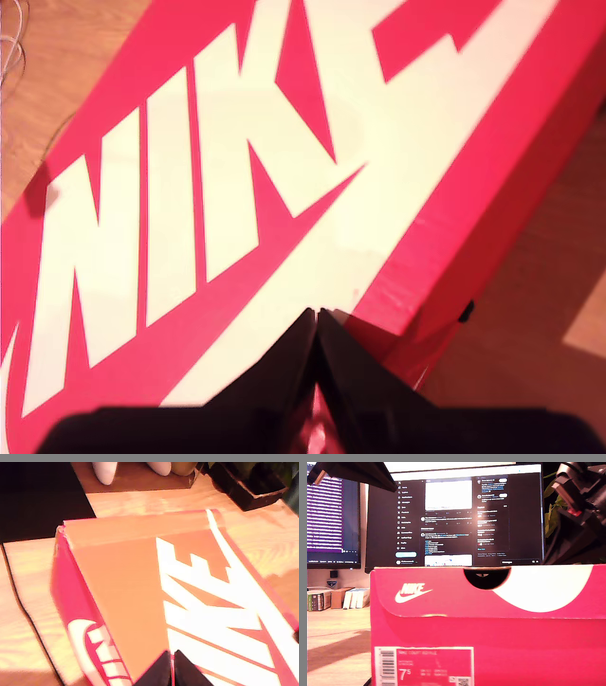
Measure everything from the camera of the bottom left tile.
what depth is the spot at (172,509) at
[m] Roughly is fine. 0.60
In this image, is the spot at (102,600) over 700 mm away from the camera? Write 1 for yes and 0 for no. 0
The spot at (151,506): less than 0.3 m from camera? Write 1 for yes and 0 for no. 0
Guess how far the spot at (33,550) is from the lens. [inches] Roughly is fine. 18
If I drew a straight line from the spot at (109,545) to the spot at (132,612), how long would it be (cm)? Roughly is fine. 8
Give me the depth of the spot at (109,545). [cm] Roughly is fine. 34
